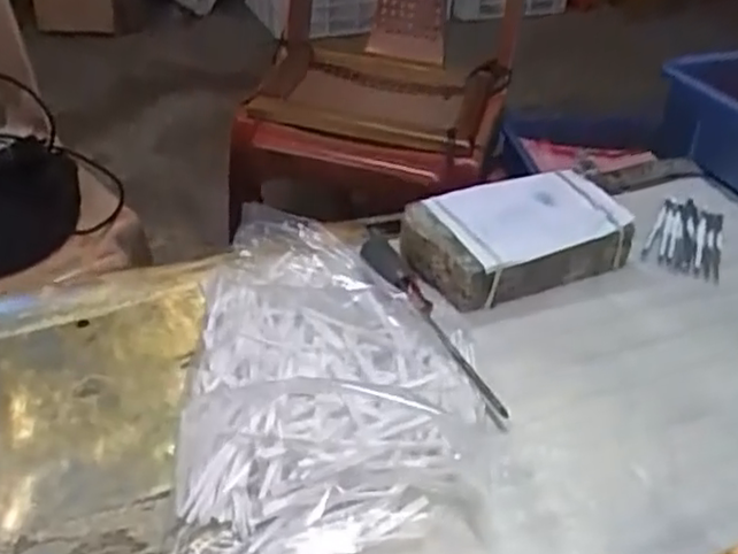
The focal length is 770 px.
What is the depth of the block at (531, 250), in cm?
58.9
